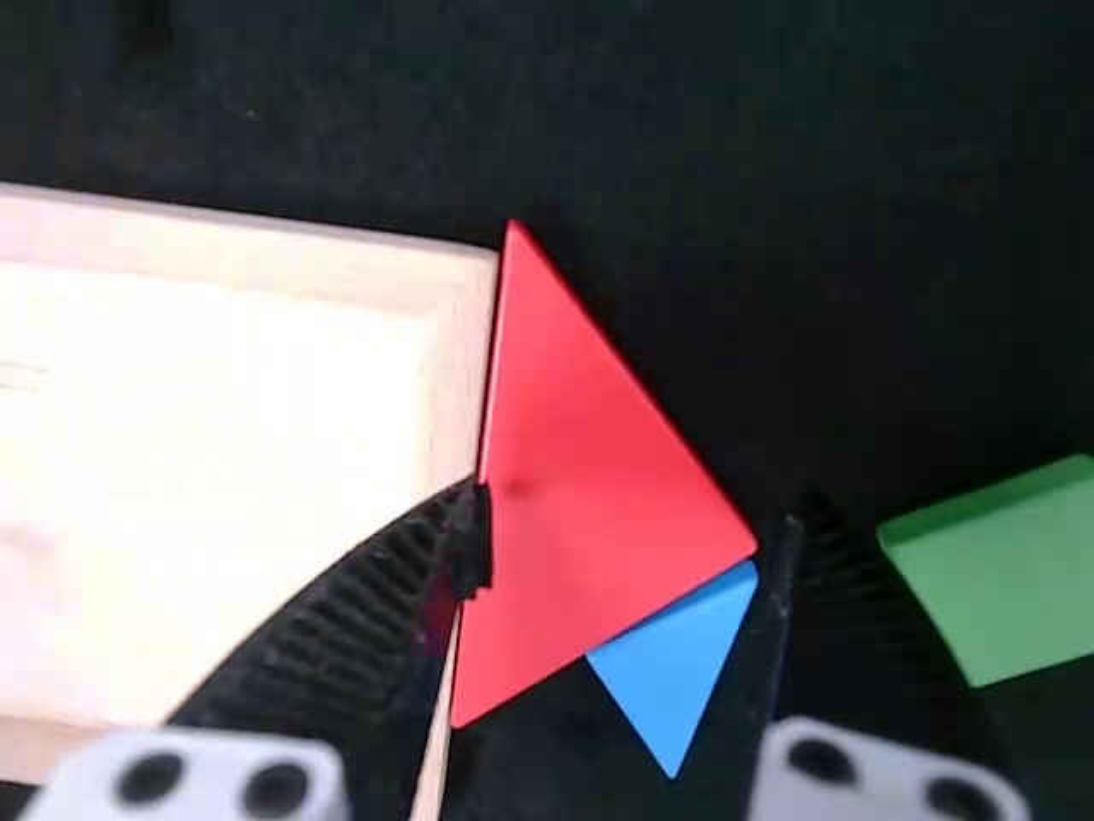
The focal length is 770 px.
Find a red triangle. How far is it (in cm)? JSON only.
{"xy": [564, 447], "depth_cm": 13.5}
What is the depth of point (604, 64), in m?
0.115
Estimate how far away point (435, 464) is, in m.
0.139
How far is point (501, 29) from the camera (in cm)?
11.4
